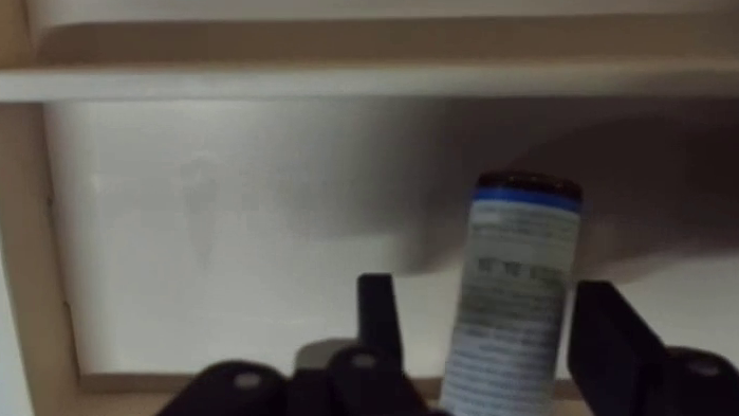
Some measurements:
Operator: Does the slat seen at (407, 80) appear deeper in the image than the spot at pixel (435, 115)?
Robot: No
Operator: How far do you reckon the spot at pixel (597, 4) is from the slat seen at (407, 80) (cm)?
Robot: I'd say 5.1 centimetres.
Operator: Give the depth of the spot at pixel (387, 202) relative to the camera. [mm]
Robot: 193 millimetres.
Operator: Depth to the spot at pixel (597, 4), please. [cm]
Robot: Approximately 17.7 centimetres.
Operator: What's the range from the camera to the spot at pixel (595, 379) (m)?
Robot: It's 0.154 metres away.
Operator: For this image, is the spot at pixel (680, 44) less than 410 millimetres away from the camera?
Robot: Yes
